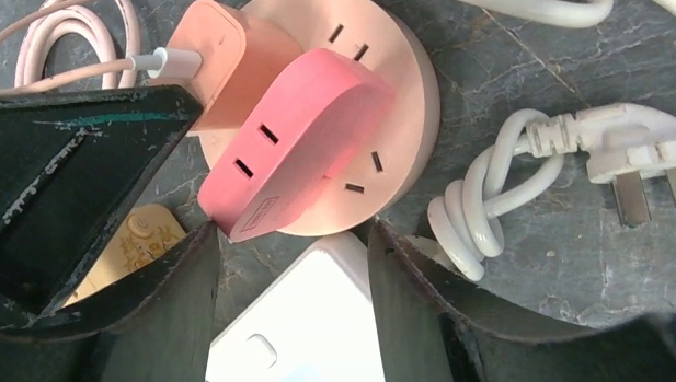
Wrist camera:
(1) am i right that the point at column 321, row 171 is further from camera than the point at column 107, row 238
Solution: yes
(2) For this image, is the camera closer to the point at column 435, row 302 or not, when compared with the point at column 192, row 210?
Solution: yes
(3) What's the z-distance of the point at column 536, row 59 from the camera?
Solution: 7.1 in
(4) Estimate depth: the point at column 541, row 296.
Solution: 7.5 in
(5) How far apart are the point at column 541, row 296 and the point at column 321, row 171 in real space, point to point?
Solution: 4.0 in
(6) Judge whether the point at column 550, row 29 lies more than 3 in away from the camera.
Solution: yes
